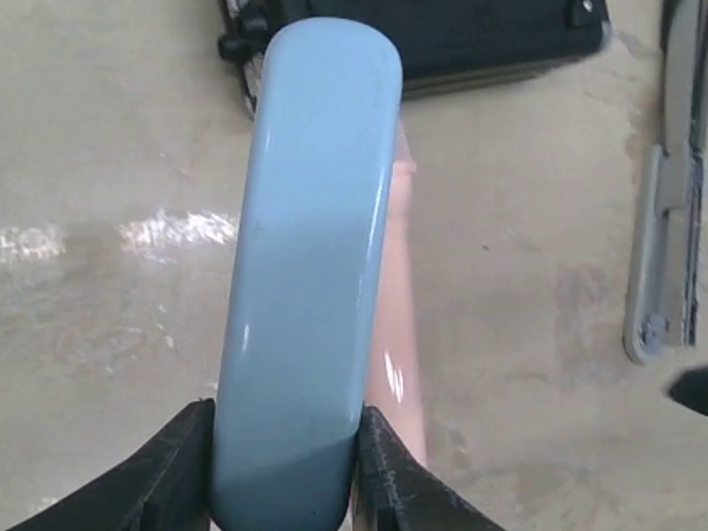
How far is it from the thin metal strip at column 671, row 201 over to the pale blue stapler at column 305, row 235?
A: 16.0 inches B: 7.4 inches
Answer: A
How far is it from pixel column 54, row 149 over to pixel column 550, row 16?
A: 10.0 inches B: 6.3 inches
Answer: A
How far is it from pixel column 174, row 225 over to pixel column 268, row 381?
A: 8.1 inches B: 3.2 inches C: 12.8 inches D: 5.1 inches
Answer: A
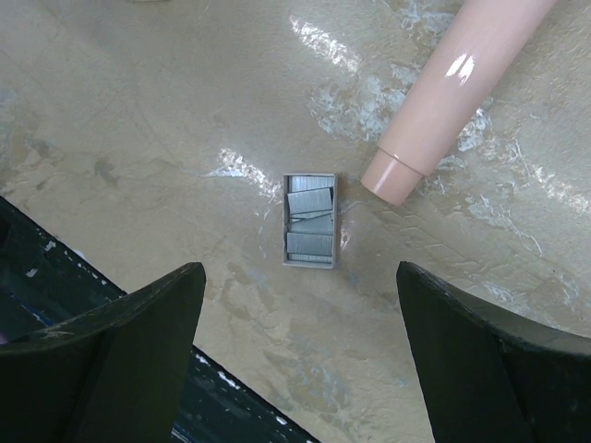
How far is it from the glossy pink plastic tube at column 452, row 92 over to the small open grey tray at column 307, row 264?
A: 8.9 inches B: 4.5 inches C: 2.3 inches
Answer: B
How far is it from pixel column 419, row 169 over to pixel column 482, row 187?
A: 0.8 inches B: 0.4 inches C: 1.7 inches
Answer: C
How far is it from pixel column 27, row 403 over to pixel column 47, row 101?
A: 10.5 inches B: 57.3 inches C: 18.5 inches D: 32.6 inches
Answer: A
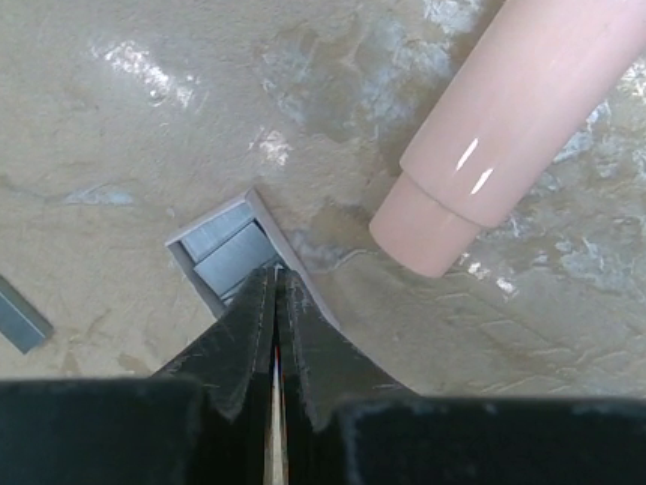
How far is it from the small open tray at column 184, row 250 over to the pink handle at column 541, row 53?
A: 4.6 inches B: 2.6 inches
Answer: A
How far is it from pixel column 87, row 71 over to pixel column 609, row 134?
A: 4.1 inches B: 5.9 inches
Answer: B
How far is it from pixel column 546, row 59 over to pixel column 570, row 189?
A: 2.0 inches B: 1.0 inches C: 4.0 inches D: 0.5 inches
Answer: A
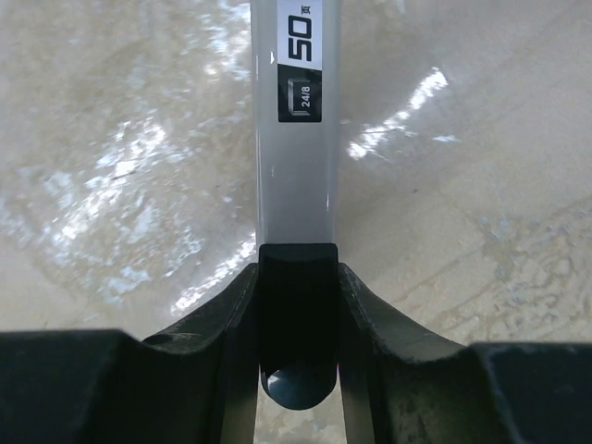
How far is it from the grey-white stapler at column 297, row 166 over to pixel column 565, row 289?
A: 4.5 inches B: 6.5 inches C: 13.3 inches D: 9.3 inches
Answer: B
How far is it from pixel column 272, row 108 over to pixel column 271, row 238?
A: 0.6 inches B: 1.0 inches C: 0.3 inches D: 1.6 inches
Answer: D
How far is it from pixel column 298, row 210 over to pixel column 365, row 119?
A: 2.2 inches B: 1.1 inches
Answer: A
